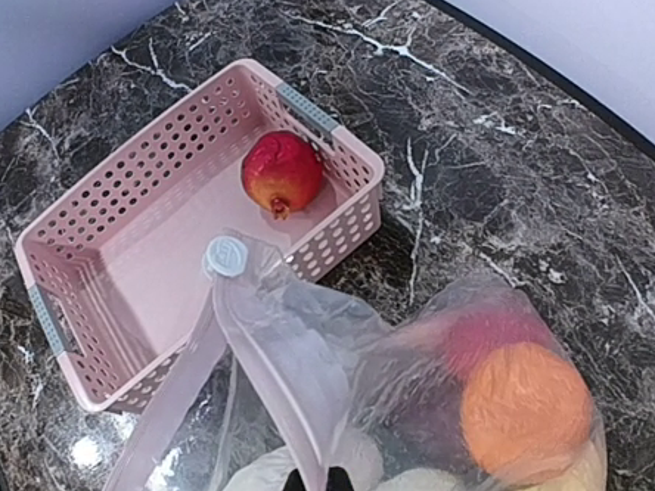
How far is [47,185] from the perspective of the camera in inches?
22.16

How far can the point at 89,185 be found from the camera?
438 millimetres

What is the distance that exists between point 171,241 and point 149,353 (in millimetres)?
114

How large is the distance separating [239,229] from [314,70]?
8.45 inches

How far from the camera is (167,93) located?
0.590 m

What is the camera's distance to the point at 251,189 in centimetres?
43.2

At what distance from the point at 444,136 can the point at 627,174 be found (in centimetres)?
18.5

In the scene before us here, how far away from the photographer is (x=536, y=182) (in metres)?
0.436

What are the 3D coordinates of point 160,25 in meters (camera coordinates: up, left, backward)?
(0.323, 0.246, -0.668)

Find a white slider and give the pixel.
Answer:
(224,257)

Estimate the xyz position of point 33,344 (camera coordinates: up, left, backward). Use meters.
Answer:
(-0.105, 0.307, -0.461)

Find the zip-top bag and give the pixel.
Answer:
(347, 366)

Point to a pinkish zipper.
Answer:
(154,446)

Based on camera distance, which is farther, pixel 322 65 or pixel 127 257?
pixel 322 65

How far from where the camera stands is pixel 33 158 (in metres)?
0.593

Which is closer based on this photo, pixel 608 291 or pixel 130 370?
pixel 608 291

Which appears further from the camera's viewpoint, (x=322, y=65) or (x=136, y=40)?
(x=136, y=40)

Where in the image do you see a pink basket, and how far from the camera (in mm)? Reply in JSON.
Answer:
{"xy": [132, 151], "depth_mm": 448}

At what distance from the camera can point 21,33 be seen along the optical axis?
606mm

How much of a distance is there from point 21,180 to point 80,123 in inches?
4.37

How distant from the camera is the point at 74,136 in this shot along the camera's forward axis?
59.4cm

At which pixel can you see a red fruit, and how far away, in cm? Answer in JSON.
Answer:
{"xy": [283, 171], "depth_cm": 42.0}
